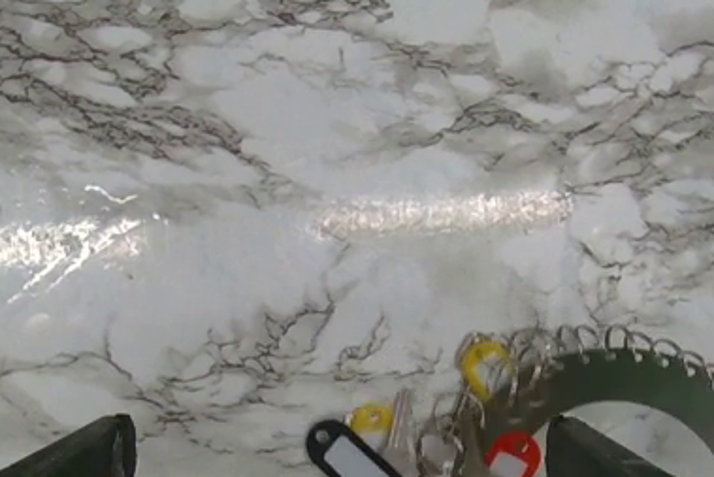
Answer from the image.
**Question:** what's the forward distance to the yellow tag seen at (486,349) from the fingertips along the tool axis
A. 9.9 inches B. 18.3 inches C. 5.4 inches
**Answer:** C

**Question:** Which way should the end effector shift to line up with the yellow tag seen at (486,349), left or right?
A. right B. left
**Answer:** A

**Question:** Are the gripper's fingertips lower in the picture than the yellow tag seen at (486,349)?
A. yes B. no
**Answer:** A

